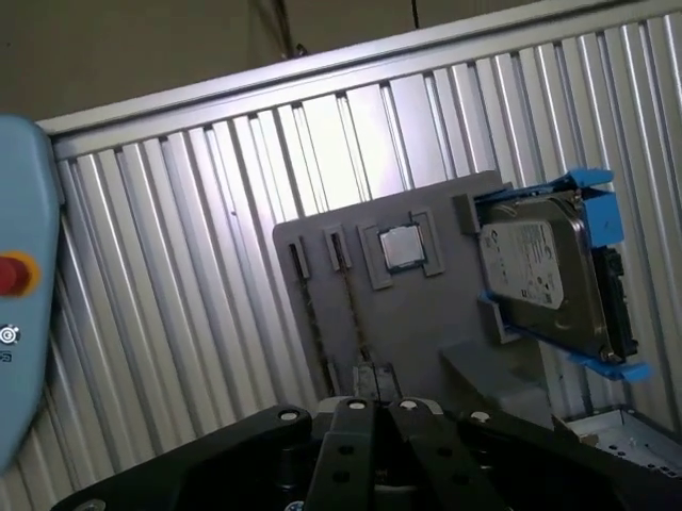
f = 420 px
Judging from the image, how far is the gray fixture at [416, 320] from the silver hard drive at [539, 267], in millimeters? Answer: That's roughly 127 millimeters.
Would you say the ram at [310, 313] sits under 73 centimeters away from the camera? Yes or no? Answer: Yes
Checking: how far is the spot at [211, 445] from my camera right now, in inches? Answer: 3.6 inches or so.
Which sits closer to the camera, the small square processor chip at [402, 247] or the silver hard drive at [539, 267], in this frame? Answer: It's the silver hard drive.
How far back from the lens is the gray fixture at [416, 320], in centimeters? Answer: I'd say 37.2 centimeters.
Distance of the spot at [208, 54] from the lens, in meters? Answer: 1.102 meters.
